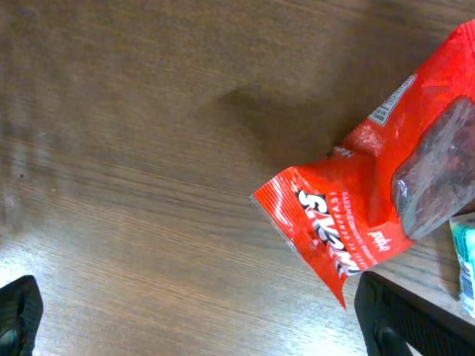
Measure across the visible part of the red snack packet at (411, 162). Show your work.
True size ≈ 7.5 cm
Opposite edges: (371, 114), (453, 213)
Apparent size = √((453 − 371)² + (213 − 114)²) = 129 px
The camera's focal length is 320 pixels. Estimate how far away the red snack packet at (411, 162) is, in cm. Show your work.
Depth = focal length × true size ÷ apparent size = 320 × 7.5 ÷ 129 = 18.6 cm
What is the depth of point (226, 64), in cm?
22.4
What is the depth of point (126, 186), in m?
0.253
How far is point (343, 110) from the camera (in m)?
0.222
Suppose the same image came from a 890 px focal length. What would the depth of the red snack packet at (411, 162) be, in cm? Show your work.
Depth = focal length × true size ÷ apparent size = 890 × 7.5 ÷ 129 = 51.7 cm
